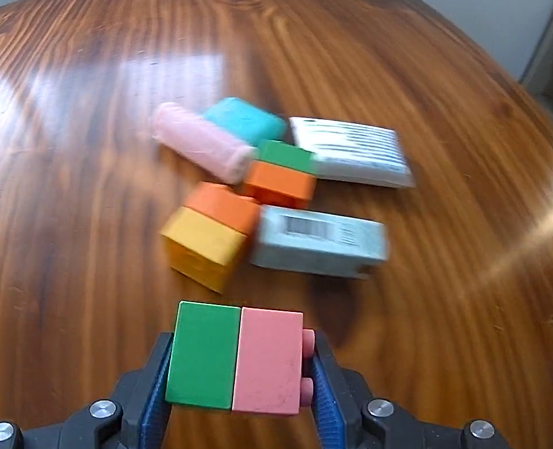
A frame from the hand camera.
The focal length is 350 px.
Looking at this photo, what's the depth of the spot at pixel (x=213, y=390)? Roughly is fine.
Approximately 3 in.
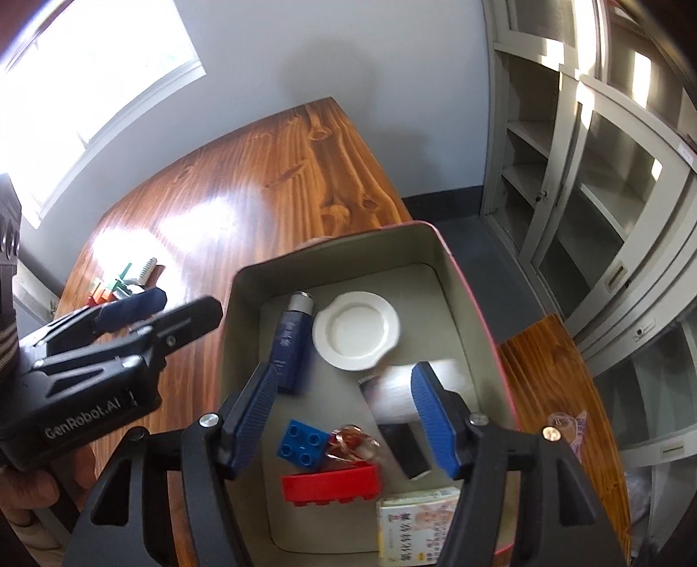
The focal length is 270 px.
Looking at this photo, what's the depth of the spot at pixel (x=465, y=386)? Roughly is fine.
Approximately 7 in.
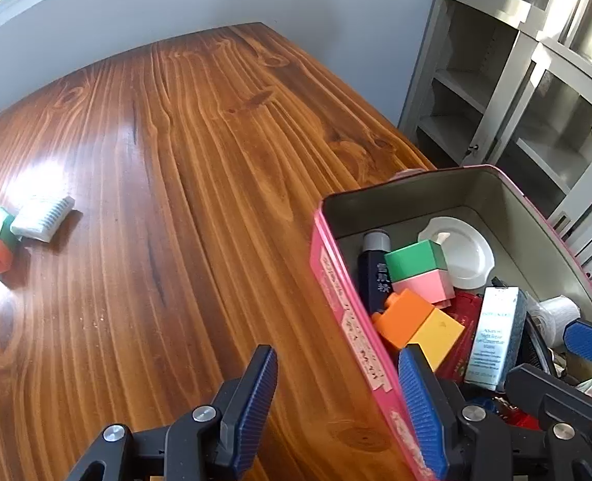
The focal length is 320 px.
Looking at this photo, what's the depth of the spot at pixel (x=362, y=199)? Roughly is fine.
Approximately 9 in.
